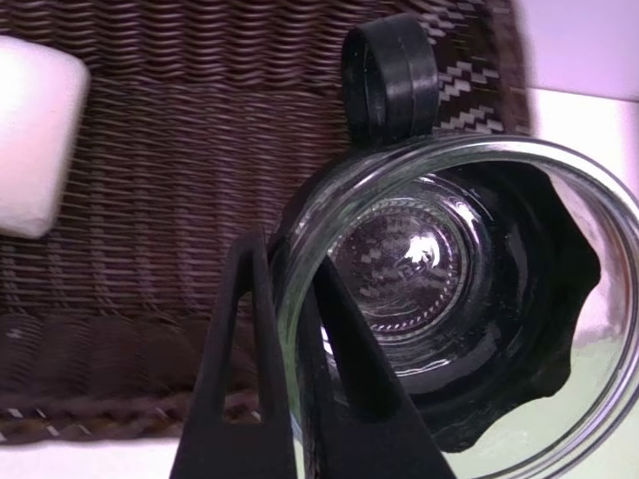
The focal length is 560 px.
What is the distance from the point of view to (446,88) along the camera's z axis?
27.4 cm

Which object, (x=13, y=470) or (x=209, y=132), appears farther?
(x=209, y=132)

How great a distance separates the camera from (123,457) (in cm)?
25.9

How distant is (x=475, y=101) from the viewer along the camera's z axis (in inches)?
10.24

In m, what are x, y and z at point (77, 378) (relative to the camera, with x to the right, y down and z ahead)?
(-0.086, 0.049, 0.187)

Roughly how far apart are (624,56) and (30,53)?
0.33m

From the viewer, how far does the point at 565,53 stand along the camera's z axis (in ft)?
1.17

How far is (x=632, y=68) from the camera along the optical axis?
37.7 cm

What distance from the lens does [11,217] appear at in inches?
8.78

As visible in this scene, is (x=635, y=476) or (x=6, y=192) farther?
(x=635, y=476)

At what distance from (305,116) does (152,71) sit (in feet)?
0.28

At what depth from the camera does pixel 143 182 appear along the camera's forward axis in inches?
10.97

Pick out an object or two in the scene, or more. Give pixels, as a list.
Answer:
- clear glass cup (471, 311)

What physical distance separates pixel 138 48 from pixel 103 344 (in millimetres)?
147

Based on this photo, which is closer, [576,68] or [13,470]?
[13,470]

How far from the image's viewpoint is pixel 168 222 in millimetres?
280

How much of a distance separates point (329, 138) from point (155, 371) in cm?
17.1

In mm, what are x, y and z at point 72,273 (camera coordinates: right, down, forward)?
(-120, 16, 258)
